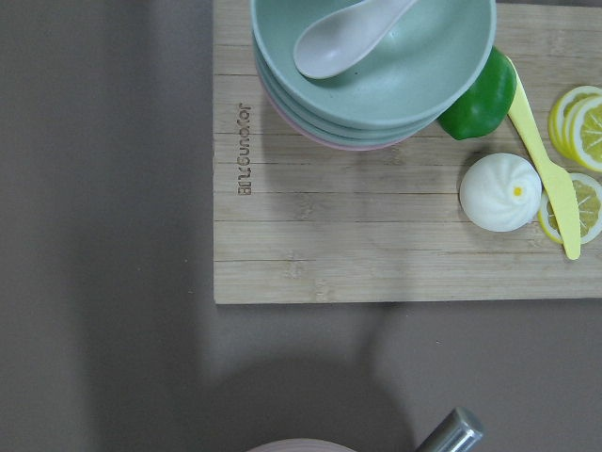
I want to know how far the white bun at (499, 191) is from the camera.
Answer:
31.8 centimeters
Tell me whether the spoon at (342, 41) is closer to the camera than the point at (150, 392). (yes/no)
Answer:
Yes
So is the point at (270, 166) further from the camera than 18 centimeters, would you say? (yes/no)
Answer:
Yes
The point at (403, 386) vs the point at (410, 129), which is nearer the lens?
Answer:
The point at (410, 129)
